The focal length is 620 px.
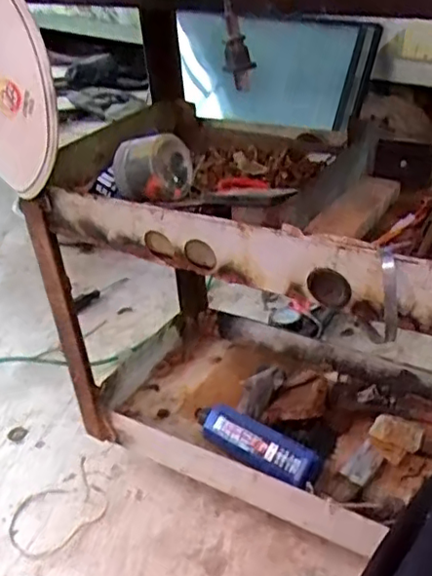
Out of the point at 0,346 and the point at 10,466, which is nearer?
the point at 10,466

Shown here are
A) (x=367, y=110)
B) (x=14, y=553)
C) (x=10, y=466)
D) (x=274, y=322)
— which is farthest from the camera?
(x=367, y=110)

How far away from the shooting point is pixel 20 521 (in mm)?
952

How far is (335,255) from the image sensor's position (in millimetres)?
562

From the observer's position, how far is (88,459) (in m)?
1.02

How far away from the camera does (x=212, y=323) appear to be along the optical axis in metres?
1.14

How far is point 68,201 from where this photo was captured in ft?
2.38

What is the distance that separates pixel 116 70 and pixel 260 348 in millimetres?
2086

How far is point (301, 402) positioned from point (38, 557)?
433 mm

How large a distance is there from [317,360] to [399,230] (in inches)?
15.87

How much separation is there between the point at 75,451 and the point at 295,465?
0.40 m

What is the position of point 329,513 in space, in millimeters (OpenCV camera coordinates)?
(140, 277, 771)

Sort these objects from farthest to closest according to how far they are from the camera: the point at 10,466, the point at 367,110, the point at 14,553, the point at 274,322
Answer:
the point at 367,110, the point at 274,322, the point at 10,466, the point at 14,553

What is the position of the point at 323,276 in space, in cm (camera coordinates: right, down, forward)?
(10.1, -1.1, 58.2)

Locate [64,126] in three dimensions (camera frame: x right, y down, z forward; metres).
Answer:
(-0.617, -0.662, 2.564)

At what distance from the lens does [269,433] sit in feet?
2.85

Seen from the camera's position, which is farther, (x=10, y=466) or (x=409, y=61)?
(x=409, y=61)

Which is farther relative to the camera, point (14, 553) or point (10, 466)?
point (10, 466)

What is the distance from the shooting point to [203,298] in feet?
3.63

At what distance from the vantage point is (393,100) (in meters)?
2.29

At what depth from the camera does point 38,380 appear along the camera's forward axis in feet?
3.99

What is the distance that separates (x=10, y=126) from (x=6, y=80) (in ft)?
0.17

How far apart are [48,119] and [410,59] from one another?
165.6cm
